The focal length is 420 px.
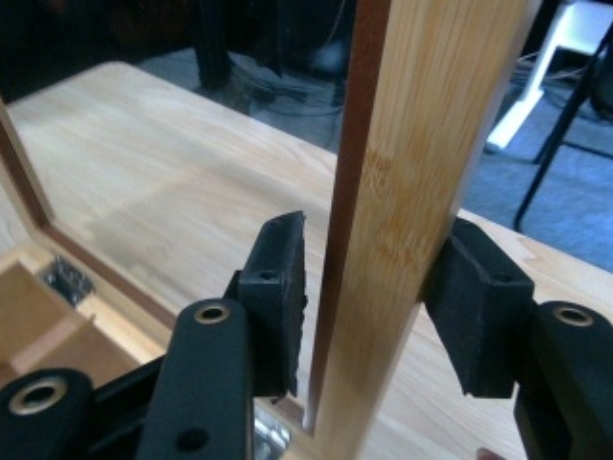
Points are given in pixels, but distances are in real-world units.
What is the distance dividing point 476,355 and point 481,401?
0.22 meters

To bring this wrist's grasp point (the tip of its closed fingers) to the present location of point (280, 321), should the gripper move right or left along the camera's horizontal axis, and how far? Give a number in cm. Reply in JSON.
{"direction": "left", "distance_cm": 1.8}

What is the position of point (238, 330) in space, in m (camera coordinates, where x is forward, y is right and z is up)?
(0.065, -0.010, -0.016)

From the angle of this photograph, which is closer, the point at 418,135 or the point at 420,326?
the point at 418,135

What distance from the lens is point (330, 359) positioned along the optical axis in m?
0.13

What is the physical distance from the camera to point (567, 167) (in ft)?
4.37

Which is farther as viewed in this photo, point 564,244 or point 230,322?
point 564,244

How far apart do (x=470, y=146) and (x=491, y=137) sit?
58.77 inches

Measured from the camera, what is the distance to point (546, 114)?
1.55m

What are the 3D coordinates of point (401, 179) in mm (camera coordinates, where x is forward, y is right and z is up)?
(78, 18, 10)

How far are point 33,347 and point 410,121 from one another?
305mm

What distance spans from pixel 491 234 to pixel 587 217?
106.7 centimetres

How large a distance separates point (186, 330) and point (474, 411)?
0.25m

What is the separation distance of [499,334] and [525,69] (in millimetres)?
2000

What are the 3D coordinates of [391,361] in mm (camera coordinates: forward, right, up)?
(110, 23, -35)

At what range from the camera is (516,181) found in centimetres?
129.9

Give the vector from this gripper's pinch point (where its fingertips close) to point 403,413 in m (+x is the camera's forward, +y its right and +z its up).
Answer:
(0.145, 0.047, -0.108)

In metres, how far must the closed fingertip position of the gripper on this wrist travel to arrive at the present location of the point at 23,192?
0.22

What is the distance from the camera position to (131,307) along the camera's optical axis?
21.7cm

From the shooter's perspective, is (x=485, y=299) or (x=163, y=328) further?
(x=163, y=328)

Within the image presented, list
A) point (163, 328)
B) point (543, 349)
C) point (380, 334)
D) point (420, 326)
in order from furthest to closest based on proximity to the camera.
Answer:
1. point (420, 326)
2. point (163, 328)
3. point (380, 334)
4. point (543, 349)

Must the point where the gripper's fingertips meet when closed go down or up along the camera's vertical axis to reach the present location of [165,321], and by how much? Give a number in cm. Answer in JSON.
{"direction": "down", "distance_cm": 3.8}

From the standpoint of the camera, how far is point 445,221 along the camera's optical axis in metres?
0.08

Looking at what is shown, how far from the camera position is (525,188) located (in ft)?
4.19

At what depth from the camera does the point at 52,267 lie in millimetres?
244

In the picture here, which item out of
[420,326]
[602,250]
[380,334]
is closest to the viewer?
[380,334]

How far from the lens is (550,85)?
169.0 centimetres
